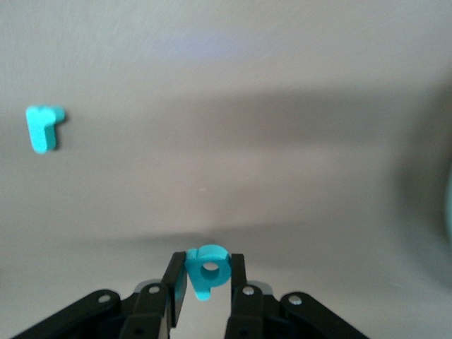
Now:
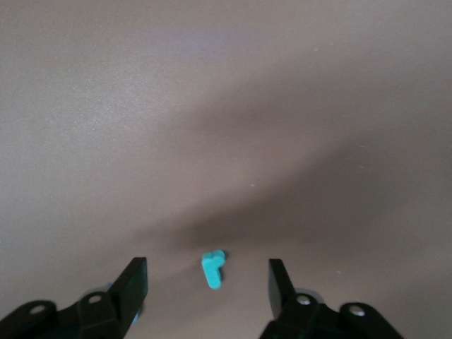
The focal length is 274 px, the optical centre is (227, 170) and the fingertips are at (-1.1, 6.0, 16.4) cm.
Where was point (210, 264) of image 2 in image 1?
[37, 119]
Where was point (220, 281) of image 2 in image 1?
[49, 145]
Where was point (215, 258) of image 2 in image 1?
[44, 113]
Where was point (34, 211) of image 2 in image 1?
out of view
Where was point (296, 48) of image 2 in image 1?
out of view
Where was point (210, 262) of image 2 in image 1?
[37, 116]
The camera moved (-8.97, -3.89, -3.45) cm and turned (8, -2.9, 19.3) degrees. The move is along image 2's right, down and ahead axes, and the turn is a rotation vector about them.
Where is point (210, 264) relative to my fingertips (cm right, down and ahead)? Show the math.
In image 1: (37, 119)
Lens distortion: small
Without the rotation = (37, 119) rotated by (-8, 2.9, -19.3) degrees = (57, 219)
Shift in x = 57 − 210 = -153 px
Pixels from centre = 57 − 227 = -170 px
Depth = (focal length × move right − pixels from centre × move ahead) ÷ shift = (274 × (-8.97) − (-170) × (-3.45)) ÷ (-153) = (-2457.78 − 586.5) ÷ (-153) = -3044.28 ÷ (-153) = 19.9 cm
Right of the camera = (x − centre x) × depth ÷ focal length = (210 − 227) × 19.9 ÷ 274 = -1.2 cm
Down from the camera = (y − centre y) × depth ÷ focal length = (264 − 170) × 19.9 ÷ 274 = 6.8 cm
Offset = (right, down, depth) − fingertips = (-1.2, 6.8, 19.9) − (-1.1, 6.0, 16.4) = (-0.1, 0.8, 3.5) cm
Would closing now pinch that exact spot? no
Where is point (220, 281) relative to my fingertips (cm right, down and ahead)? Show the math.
In image 1: (49, 145)
Lens distortion: small
Without the rotation = (49, 145) rotated by (-8, 2.9, -19.3) degrees = (74, 240)
Shift in x = 74 − 220 = -146 px
Pixels from centre = 74 − 227 = -153 px
Depth = (focal length × move right − pixels from centre × move ahead) ÷ shift = (274 × (-8.97) − (-153) × (-3.45)) ÷ (-146) = (-2457.78 − 527.85) ÷ (-146) = -2985.63 ÷ (-146) = 20.4 cm
Right of the camera = (x − centre x) × depth ÷ focal length = (220 − 227) × 20.4 ÷ 274 = -0.5 cm
Down from the camera = (y − centre y) × depth ÷ focal length = (281 − 170) × 20.4 ÷ 274 = 8.3 cm
Offset = (right, down, depth) − fingertips = (-0.5, 8.3, 20.4) − (-1.1, 6.0, 16.4) = (0.6, 2.3, 4.0) cm
Would closing now pinch that exact spot? no
